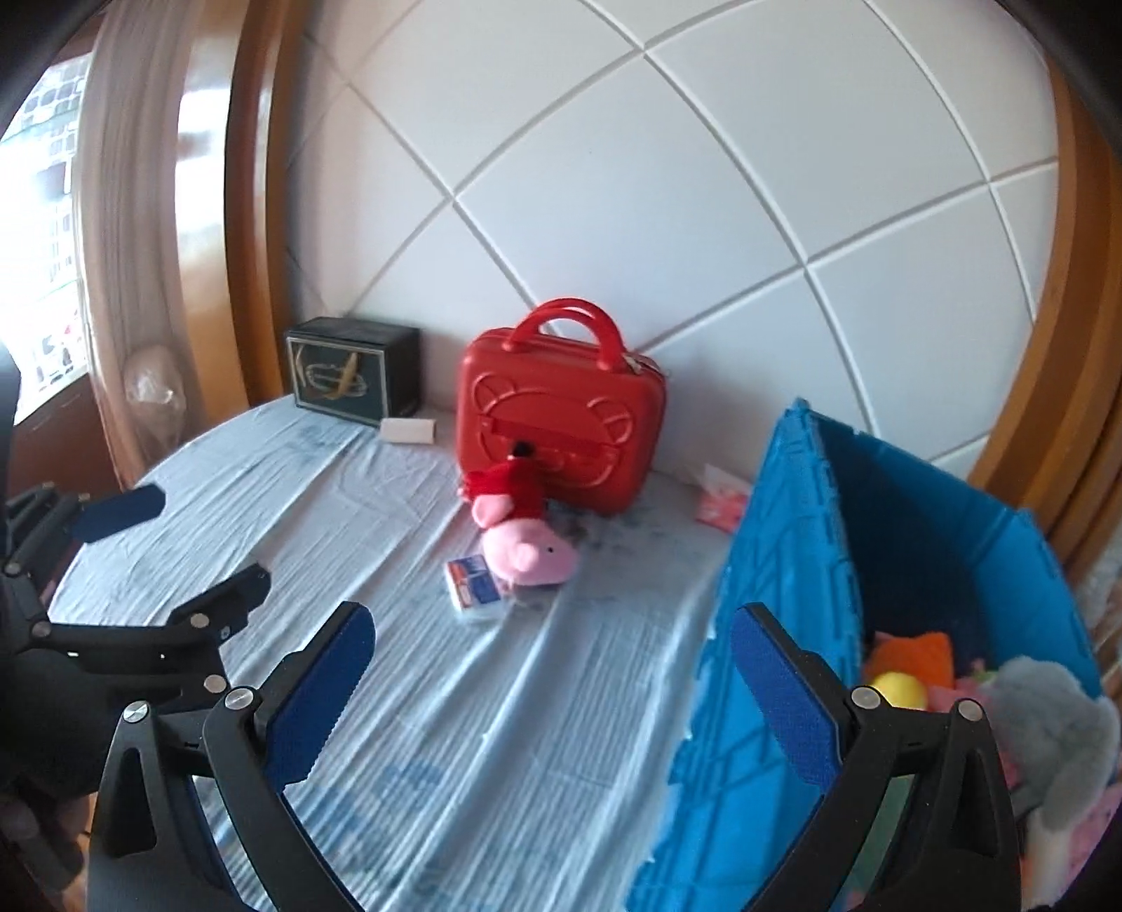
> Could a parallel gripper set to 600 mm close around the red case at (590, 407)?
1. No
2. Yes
2
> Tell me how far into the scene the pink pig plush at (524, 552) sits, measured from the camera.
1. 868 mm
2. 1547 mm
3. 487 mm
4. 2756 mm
3
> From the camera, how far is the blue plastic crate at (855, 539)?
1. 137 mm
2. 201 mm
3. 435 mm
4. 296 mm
3
